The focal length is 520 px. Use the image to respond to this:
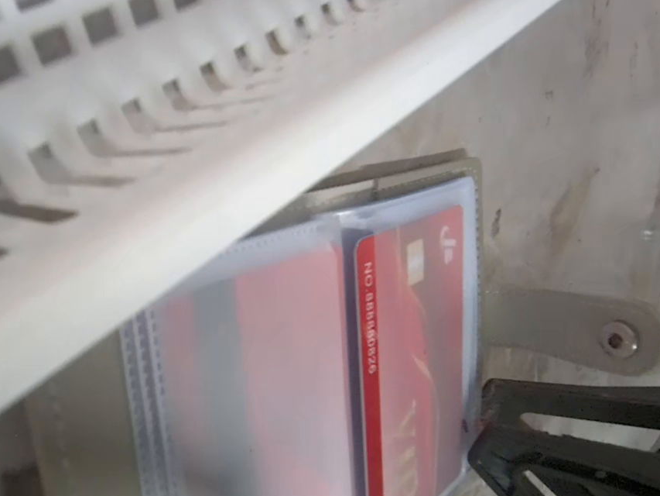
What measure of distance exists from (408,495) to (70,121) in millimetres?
132

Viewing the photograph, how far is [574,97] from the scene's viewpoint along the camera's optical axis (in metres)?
0.26

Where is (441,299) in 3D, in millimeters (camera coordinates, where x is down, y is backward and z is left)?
(15, -165, -31)

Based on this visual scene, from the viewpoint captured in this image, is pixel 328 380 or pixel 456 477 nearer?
pixel 328 380

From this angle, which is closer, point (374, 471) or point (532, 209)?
point (374, 471)

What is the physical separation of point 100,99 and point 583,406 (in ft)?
0.59

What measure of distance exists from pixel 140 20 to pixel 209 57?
16 millimetres

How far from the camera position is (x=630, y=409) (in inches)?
7.66

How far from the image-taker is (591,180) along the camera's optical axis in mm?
285

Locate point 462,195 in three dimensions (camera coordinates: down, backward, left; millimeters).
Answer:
(-14, -173, -37)

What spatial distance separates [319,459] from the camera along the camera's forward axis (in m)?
0.12

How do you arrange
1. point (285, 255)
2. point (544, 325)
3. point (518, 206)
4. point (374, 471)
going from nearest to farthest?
point (285, 255) < point (374, 471) < point (544, 325) < point (518, 206)

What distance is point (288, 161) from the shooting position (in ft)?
0.23

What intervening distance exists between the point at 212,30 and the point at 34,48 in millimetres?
37

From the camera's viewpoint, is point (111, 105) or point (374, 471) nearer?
point (111, 105)

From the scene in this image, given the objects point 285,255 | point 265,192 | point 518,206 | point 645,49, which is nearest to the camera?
point 265,192

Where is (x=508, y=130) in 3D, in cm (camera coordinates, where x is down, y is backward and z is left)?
(-3.8, -21.4, -6.1)

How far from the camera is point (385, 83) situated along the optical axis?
0.274ft

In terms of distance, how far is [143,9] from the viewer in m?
0.09

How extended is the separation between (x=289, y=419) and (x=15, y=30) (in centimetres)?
8.7

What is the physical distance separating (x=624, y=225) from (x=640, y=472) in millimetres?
196

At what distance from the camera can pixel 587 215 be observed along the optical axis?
28.5cm

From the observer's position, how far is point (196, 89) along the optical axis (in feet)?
0.33
